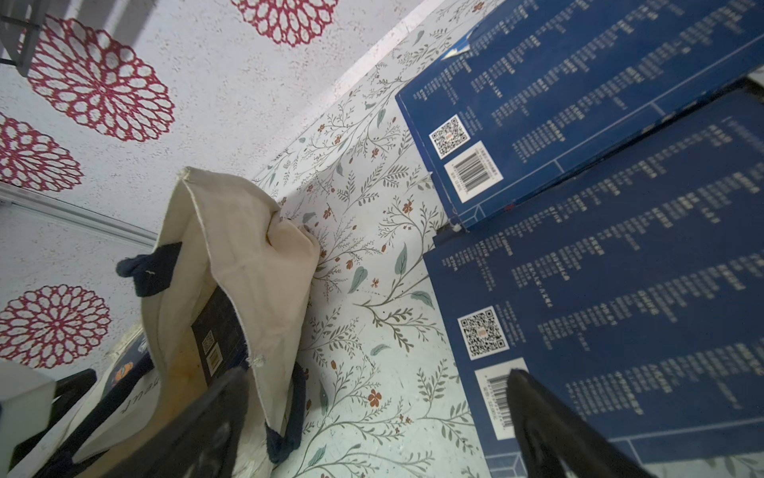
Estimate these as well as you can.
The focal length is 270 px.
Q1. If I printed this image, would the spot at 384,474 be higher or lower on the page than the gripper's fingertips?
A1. lower

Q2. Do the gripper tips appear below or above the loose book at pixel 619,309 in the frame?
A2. below

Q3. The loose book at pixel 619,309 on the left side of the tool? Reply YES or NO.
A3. NO

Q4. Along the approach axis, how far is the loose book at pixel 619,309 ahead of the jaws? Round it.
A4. 0.04 metres

